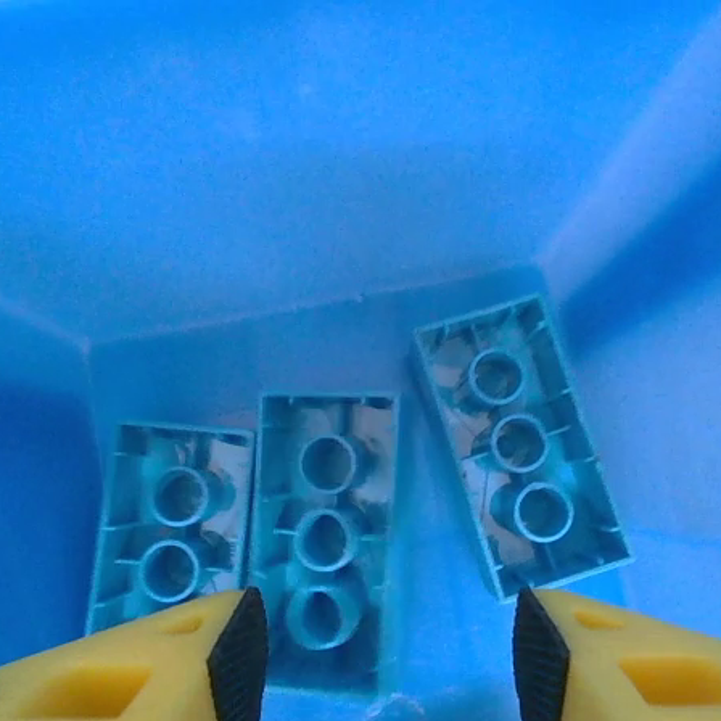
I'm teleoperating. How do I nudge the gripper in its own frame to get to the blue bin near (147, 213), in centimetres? left 3.9 centimetres, then up 5.3 centimetres, then forward 3.3 centimetres
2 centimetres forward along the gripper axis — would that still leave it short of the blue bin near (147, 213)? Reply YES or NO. YES
